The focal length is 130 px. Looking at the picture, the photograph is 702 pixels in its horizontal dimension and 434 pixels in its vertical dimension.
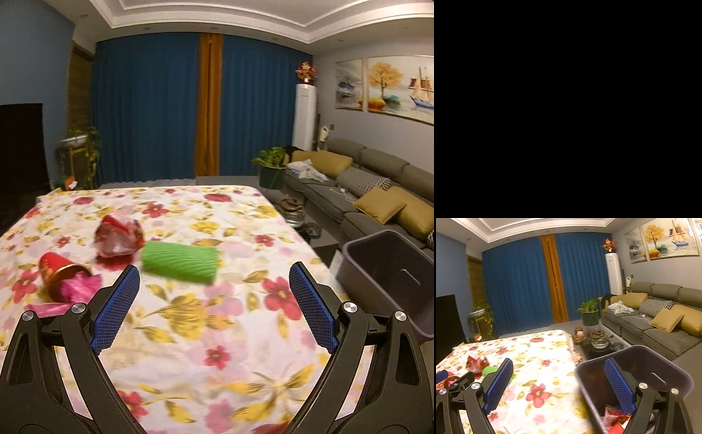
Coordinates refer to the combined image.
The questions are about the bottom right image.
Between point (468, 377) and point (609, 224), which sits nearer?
point (468, 377)

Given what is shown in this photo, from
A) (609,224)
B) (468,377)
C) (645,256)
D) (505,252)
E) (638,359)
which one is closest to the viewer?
(468,377)

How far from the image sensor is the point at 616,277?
113.30 inches

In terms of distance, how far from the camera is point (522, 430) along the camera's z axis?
18.0cm

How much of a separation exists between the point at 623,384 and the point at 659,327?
5.374 feet

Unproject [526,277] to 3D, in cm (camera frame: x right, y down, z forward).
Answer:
(-102.6, -121.4, 285.6)

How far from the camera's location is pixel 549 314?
3.185 m

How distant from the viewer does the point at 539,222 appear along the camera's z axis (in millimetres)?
2171

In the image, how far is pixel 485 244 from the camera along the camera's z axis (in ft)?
6.863

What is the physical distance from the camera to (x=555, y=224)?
7.368ft

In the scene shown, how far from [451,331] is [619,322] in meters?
2.544

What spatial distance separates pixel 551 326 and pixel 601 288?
1.660 meters

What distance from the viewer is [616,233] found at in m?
2.643

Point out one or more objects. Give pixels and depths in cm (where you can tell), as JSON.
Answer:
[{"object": "sofa", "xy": [662, 334], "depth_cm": 116.0}, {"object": "grey bin", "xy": [682, 375]}]

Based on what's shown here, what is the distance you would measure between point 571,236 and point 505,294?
7.599 feet

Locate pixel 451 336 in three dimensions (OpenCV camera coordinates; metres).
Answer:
(-1.572, 0.140, 1.164)

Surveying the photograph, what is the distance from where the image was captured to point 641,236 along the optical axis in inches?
72.18

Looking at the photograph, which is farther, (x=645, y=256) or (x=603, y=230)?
(x=603, y=230)
